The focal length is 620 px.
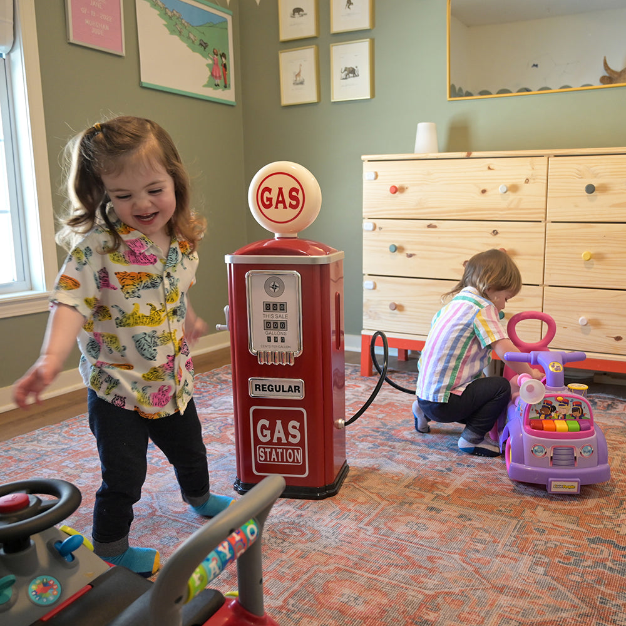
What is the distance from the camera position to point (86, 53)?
2756mm

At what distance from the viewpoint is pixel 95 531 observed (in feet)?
4.46

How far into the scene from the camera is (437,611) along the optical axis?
4.00 ft

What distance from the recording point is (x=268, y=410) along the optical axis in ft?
5.60

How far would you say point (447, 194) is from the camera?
2621 millimetres

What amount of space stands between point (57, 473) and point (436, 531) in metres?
1.16

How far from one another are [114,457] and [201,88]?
2.60m

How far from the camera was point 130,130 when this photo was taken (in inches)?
50.6

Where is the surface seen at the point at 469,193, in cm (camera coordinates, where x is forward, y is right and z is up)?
(258, 65, 50)

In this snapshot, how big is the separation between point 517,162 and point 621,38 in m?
0.83

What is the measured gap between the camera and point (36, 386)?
104 centimetres

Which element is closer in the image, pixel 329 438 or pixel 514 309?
pixel 329 438

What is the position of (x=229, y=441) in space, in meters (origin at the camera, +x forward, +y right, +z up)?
(2.16, -0.29, -0.45)

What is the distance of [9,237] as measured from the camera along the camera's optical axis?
2.70m

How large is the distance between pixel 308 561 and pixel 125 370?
60cm

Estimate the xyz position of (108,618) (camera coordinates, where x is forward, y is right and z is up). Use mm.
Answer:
(823, -273, -409)

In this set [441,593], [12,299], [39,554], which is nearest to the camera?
[39,554]

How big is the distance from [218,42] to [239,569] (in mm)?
3292

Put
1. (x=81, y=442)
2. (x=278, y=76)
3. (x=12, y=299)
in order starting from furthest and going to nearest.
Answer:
(x=278, y=76)
(x=12, y=299)
(x=81, y=442)

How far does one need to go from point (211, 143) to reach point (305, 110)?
569 mm

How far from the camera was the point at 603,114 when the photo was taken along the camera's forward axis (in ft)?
9.10

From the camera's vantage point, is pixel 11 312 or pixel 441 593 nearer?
pixel 441 593

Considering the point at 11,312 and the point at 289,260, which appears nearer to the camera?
the point at 289,260
